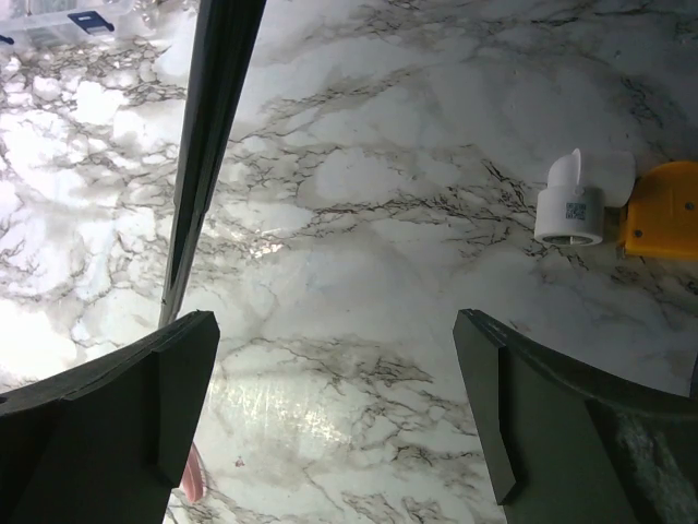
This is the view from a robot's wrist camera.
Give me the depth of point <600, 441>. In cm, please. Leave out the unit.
6.9
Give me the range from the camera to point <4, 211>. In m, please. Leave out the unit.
0.408
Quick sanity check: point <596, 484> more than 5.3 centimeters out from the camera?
yes
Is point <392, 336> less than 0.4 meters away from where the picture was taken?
yes
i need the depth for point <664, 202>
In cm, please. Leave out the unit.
24.5
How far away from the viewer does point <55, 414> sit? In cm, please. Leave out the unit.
7.2
